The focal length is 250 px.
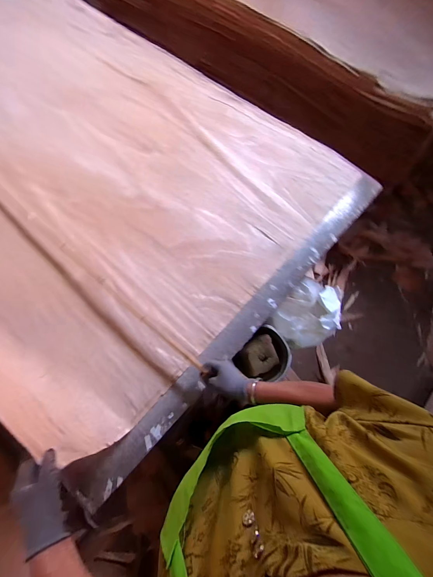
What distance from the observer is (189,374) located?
0.661m

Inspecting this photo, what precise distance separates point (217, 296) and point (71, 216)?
53.9cm

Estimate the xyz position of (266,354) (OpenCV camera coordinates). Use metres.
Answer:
(0.150, 0.198, 0.742)

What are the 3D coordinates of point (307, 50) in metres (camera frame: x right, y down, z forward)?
(0.532, -1.385, 1.438)

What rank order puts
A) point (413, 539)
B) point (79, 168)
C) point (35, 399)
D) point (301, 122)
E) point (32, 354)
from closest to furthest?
1. point (413, 539)
2. point (35, 399)
3. point (32, 354)
4. point (79, 168)
5. point (301, 122)

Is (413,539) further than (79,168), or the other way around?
(79,168)

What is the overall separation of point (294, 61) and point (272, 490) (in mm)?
2083

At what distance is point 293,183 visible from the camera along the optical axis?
0.904 m

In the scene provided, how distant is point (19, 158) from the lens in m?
0.872

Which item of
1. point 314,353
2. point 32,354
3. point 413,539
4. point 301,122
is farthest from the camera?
point 301,122

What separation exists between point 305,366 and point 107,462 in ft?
3.680

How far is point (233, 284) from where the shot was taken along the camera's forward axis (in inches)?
29.31

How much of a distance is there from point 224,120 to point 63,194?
0.645m

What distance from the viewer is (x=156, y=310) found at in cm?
69.9

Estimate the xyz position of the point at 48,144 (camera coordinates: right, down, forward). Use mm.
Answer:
(-604, -517, 887)

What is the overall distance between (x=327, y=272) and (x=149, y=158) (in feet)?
4.153

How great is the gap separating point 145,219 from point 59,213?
10.74 inches

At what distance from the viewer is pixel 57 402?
607 millimetres

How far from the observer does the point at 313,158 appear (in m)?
0.902

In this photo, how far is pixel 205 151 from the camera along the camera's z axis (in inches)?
35.75

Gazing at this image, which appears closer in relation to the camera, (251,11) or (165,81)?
(165,81)

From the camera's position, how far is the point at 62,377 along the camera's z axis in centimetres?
65.8

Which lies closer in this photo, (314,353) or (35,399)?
(35,399)
